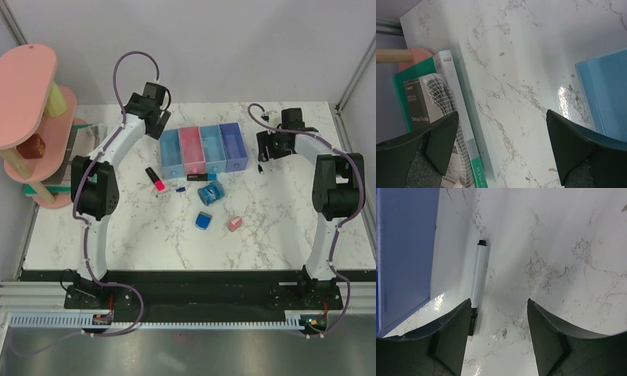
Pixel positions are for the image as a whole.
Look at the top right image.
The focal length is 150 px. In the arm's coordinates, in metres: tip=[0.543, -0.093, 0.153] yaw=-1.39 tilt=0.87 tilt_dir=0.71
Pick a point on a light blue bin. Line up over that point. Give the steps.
Light blue bin: at (607, 98)
Where the gripper would land: (541, 94)
Error right in the image: about 0.092 m
Error up in the image: about 0.003 m
Image right, in the arm's axes = (cos(yaw), sin(yaw)) = (cos(-1.39), sin(-1.39)) = (0.180, -0.984)
Image up, in the arm's axes = (-sin(yaw), cos(yaw)) = (0.984, 0.180)
Move = error right * image right + error up * image up = 0.092 * (0.180, -0.984) + 0.003 * (0.984, 0.180) = (0.020, -0.090) m
Goal = tip + move = (0.543, -0.093) + (0.020, -0.090) = (0.563, -0.183) m
Distance to move = sqrt(0.020^2 + (-0.090)^2) = 0.092 m
Lined up already (within 0.02 m)? 0.092 >= 0.02, so no
